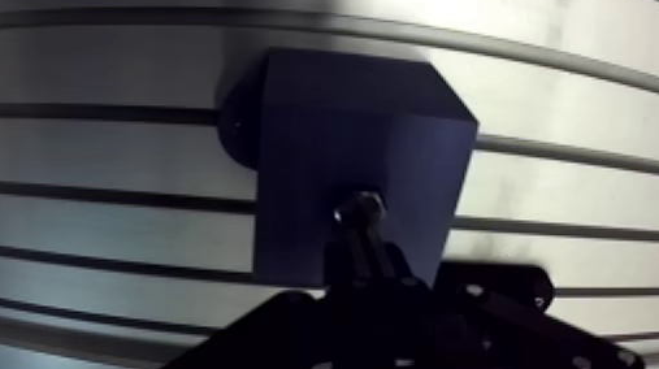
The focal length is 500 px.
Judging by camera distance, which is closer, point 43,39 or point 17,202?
point 43,39

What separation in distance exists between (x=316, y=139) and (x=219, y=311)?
174mm

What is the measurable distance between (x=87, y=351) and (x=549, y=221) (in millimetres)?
315

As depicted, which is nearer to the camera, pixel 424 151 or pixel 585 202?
pixel 424 151

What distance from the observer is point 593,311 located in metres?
0.32

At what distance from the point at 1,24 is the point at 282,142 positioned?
16.5 centimetres

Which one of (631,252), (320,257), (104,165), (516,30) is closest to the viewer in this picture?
(320,257)

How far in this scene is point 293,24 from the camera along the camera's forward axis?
0.22 m

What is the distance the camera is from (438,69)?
0.23 metres

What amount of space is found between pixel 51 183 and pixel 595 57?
0.30m

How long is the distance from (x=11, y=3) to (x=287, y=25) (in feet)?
0.45

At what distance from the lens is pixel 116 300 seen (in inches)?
11.49

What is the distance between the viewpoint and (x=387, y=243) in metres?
0.18

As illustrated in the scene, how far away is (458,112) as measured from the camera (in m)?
0.17

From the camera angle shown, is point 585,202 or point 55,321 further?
point 55,321

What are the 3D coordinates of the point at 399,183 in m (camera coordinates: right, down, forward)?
(0.025, 0.000, 0.177)

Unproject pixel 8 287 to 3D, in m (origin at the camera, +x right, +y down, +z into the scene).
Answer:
(-0.218, 0.071, 0.285)

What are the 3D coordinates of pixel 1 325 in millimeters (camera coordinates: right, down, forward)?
(-242, 105, 302)

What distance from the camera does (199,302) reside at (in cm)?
29.4

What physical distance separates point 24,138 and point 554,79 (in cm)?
27.9

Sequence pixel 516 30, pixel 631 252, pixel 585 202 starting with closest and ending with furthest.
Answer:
1. pixel 516 30
2. pixel 585 202
3. pixel 631 252

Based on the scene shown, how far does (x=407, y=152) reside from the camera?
17.1 centimetres

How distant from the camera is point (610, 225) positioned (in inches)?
11.04
